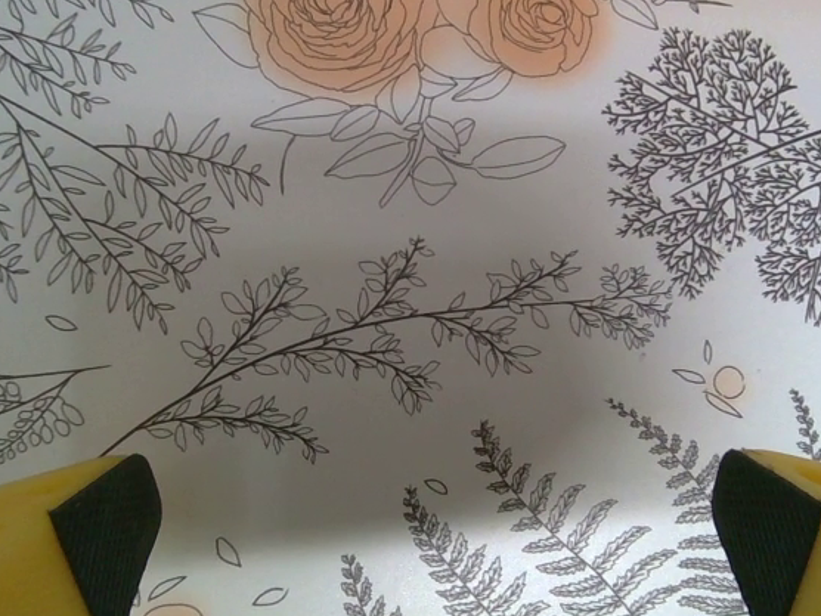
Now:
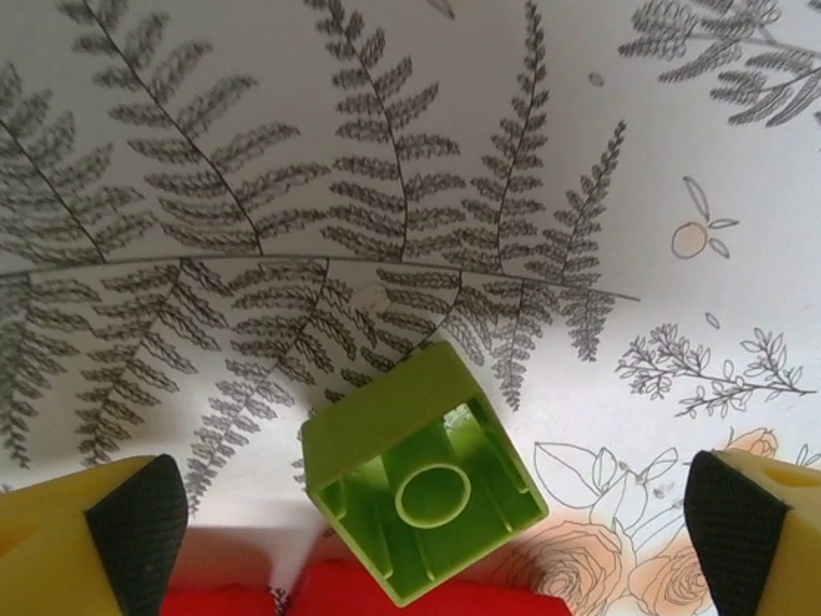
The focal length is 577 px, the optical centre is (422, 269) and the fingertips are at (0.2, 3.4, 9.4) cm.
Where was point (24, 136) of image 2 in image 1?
[470, 580]
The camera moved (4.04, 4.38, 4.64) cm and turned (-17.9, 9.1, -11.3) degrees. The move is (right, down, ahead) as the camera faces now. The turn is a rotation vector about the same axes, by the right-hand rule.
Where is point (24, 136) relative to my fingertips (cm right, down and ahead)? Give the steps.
Match in image 1: (470, 580)
Lens distortion: small
Corrected for the turn = (470, 580) rotated by (17.9, -9.1, 11.3) degrees = (339, 371)
Disparity in x = 339 − 24 = 315 px
Pixels from centre = 339 − 422 = -83 px
Depth = (focal length × move right − pixels from centre × move ahead) ÷ disparity = (577 × 4.04 − (-83) × 4.64) ÷ 315 = (2331.08 − (-385.12)) ÷ 315 = 2716.2 ÷ 315 = 8.6 cm
Right of the camera = (x − centre x) × depth ÷ focal length = (24 − 422) × 8.6 ÷ 577 = -5.9 cm
Down from the camera = (y − centre y) × depth ÷ focal length = (136 − 269) × 8.6 ÷ 577 = -2.0 cm
From the fingertips = (right, down, depth) − fingertips = (-5.9, -2.0, 8.6) − (0.2, 3.4, 9.4) = (-6.1, -5.4, -0.8) cm
If I closed now, would that point be between the fingertips? no
